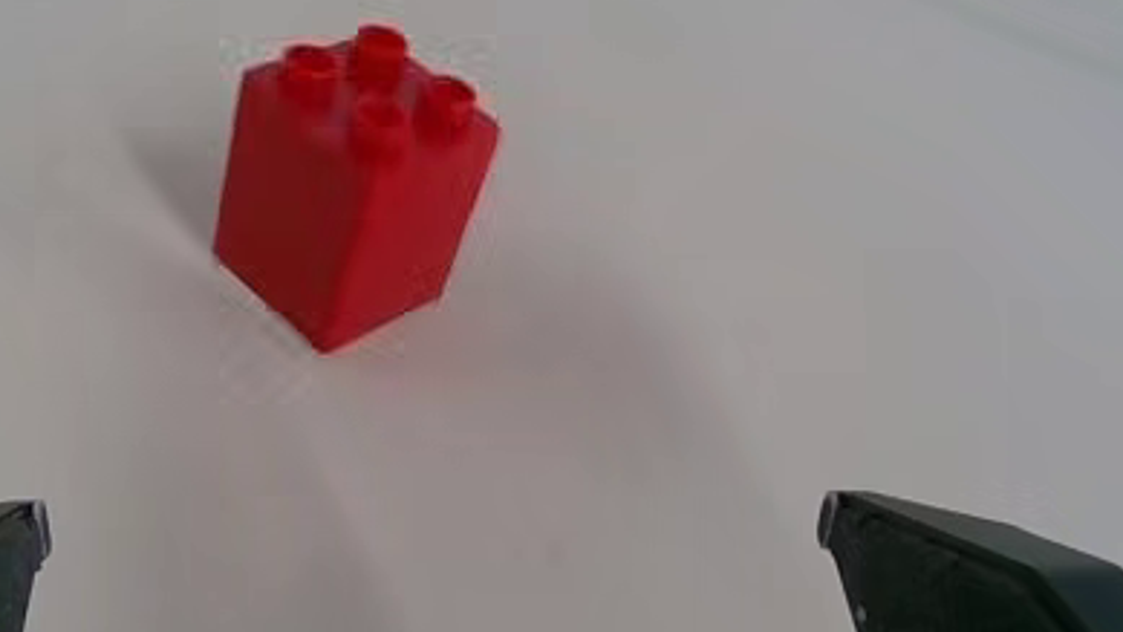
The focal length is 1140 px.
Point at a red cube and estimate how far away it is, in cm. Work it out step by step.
Location: (353, 186)
Edges: (290, 325), (401, 30)
Apparent span = √((401 - 290)² + (325 - 30)²) = 315 px
Real span ≈ 5.3 cm
Depth = focal length · real span / apparent span = 1140 · 5.3 / 315 = 19.2 cm
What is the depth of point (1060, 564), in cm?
7.5
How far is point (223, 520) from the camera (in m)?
0.17
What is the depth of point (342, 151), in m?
0.18
